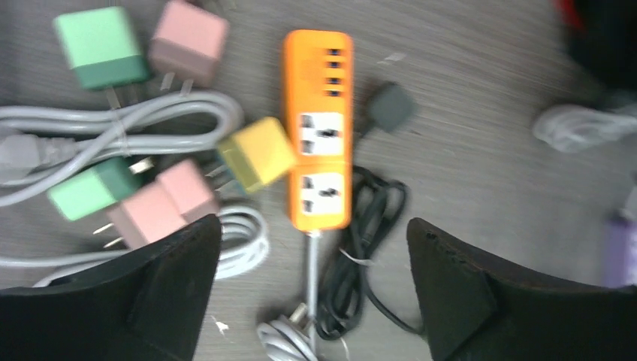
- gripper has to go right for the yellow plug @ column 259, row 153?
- No
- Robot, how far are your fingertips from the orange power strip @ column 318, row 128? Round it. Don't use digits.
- Twelve centimetres
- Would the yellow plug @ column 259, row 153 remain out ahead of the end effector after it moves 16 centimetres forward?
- No
